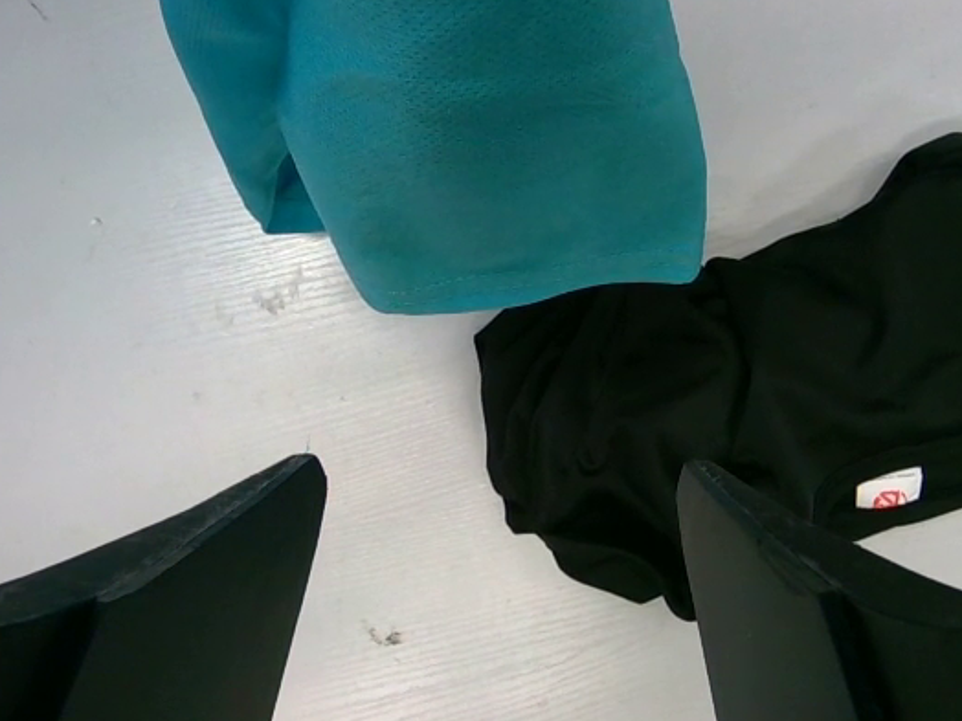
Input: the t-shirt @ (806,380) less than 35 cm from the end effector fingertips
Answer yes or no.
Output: yes
